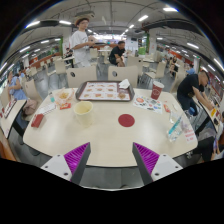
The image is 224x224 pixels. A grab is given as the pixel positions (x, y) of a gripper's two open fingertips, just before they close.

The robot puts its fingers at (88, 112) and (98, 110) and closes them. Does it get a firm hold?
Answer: Yes

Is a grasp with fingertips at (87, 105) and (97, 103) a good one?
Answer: No

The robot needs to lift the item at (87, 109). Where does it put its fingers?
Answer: [[74, 117], [94, 115]]

